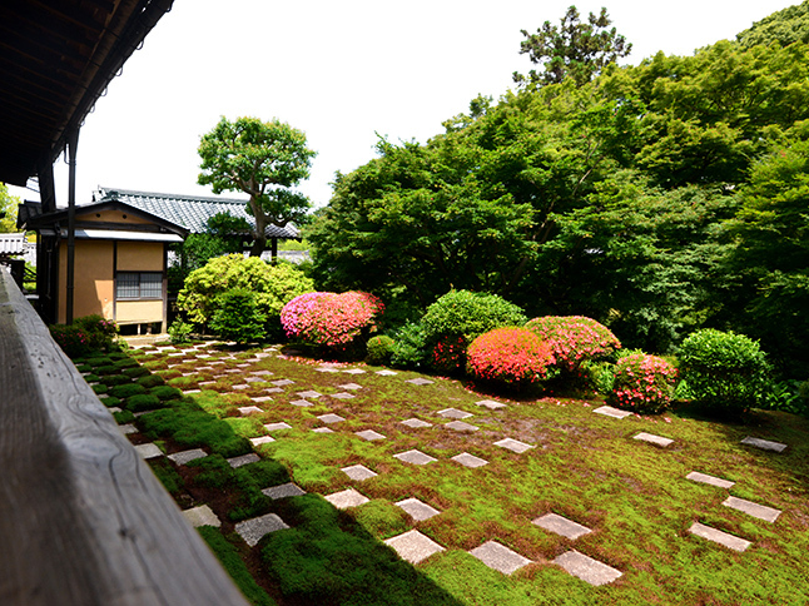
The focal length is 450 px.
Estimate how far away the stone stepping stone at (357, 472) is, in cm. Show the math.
Endpoints: (341, 468), (376, 474)
Real size ≈ 33.9 cm
Size in pixels = √((376 - 341)² + (474 - 468)²) = 36 px
Distance from the camera = focal length · real size / size in pixels = 450 · 33.9 / 36 = 423.8 cm
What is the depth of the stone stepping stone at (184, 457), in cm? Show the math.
Endpoints: (171, 460), (206, 452)
Real size ≈ 36.4 cm
Size in pixels = √((206 - 171)² + (460 - 452)²) = 36 px
Distance from the camera = focal length · real size / size in pixels = 450 · 36.4 / 36 = 455.0 cm
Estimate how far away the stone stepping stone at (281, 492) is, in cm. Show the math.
Endpoints: (263, 494), (300, 488)
Real size ≈ 32.0 cm
Size in pixels = √((300 - 263)² + (494 - 488)²) = 37 px
Distance from the camera = focal length · real size / size in pixels = 450 · 32.0 / 37 = 389.2 cm
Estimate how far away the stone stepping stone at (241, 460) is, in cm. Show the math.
Endpoints: (229, 464), (259, 457)
Real size ≈ 30.8 cm
Size in pixels = √((259 - 229)² + (464 - 457)²) = 31 px
Distance from the camera = focal length · real size / size in pixels = 450 · 30.8 / 31 = 447.1 cm
